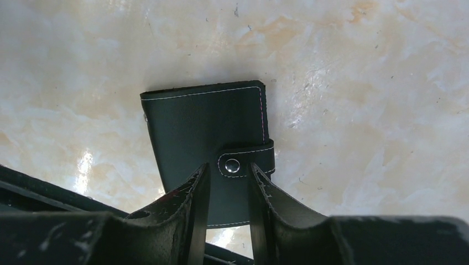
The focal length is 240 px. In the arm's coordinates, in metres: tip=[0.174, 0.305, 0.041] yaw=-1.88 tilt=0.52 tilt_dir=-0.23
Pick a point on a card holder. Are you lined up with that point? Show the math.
Card holder: pixel (207, 118)
Going straight down, the gripper lands at: (229, 161)
Offset right in the image ≈ -0.014 m
Offset up in the image ≈ 0.028 m
Image right, in the arm's axes = (cos(yaw), sin(yaw)) = (cos(-1.88), sin(-1.88)) = (-0.304, -0.953)
Image up, in the arm's axes = (-sin(yaw), cos(yaw)) = (0.953, -0.304)
Move = offset right × image right + offset up × image up = -0.014 × (-0.304, -0.953) + 0.028 × (0.953, -0.304) = (0.031, 0.005) m
Goal = tip + move = (0.174, 0.305) + (0.031, 0.005) = (0.205, 0.310) m
Distance to move = √(0.031² + 0.005²) = 0.031 m
Lined up (within 0.02 m)? 0.031 ≥ 0.02, so no
